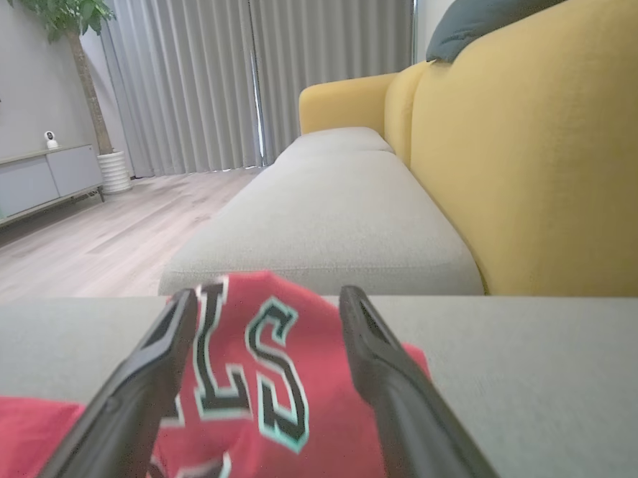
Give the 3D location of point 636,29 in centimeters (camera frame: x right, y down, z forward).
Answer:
(31.7, -20.9, 40.3)

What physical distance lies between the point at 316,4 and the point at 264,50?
587mm

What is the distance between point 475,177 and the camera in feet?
2.236

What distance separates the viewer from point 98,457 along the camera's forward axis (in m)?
0.052

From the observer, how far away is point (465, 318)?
352 millimetres

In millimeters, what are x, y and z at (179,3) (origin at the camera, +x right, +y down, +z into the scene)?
(-1313, -2222, 3331)

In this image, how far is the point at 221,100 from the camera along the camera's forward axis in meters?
3.602

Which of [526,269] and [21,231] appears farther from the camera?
[21,231]

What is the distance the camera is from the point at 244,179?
3.209 metres

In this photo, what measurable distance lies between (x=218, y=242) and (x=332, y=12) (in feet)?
10.921

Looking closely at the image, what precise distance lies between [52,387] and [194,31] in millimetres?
3910

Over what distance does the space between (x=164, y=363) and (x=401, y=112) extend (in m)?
1.695

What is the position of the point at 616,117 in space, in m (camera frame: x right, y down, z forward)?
(0.311, -0.127, 0.421)

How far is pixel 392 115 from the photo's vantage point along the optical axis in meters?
2.059

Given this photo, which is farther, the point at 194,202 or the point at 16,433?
the point at 194,202

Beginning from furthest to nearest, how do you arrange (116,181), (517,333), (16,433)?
(116,181) → (517,333) → (16,433)

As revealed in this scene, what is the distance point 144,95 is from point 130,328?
4.014 metres

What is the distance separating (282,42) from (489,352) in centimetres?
368.5

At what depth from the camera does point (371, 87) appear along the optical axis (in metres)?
2.607

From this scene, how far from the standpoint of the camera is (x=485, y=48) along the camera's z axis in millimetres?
745

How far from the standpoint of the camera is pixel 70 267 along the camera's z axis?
1543 mm

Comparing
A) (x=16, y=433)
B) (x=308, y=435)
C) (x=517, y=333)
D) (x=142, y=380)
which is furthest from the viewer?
(x=517, y=333)

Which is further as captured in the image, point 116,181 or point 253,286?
point 116,181
